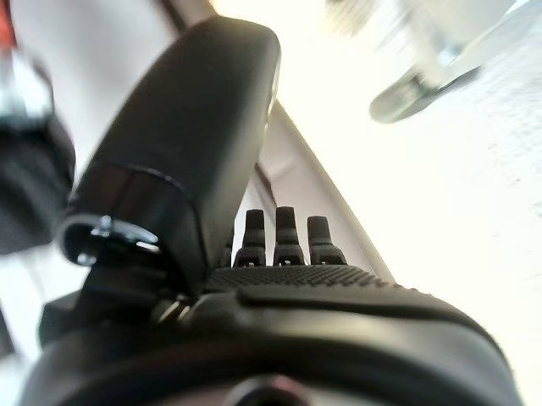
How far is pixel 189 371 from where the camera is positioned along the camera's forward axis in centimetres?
4.5
